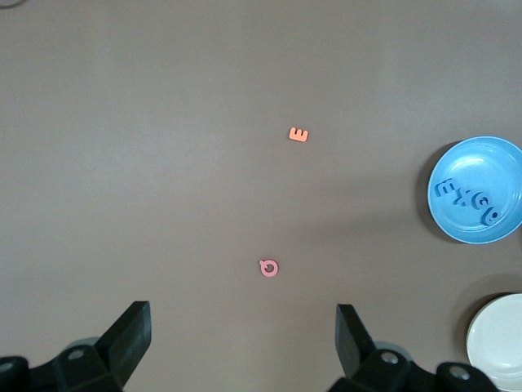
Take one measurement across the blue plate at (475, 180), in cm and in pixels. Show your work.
Real size: about 19.8 cm
Edges: (474, 137), (474, 243)
Size in pixels = 243 - 137 = 106 px
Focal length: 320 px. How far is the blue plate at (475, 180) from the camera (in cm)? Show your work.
Distance from the camera = focal length * real size / size in pixels = 320 * 19.8 / 106 = 59.8 cm
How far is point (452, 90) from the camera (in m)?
0.583
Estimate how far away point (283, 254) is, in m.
0.614
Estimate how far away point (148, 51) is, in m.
0.575
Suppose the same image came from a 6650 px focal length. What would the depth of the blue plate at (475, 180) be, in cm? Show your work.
Distance from the camera = focal length * real size / size in pixels = 6650 * 19.8 / 106 = 1242.2 cm
